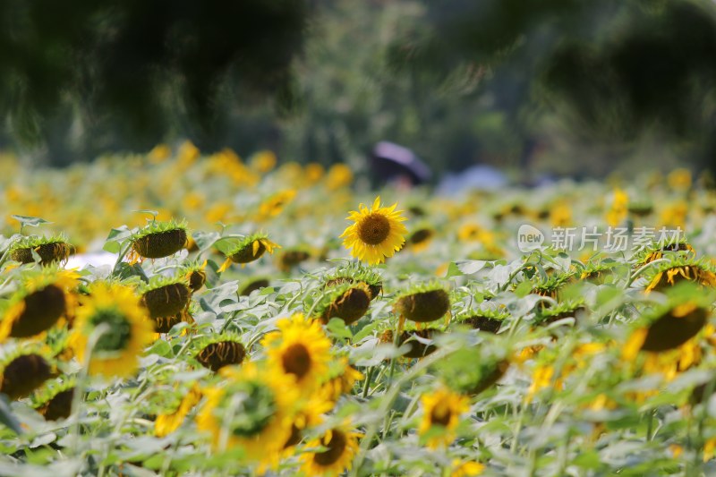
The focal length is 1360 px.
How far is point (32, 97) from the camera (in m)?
3.845
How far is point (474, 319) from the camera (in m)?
3.651
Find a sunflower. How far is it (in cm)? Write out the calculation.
Position in the image: (250, 412)
Endpoints: (196, 420), (294, 404)
Size in pixels = √((294 - 196)² + (420 - 404)²) = 99 px
Actual size ≈ 22.0 cm
Depth = focal length × actual size / size in pixels = 1360 × 22.0 / 99 = 302.2 cm
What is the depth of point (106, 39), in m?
3.774
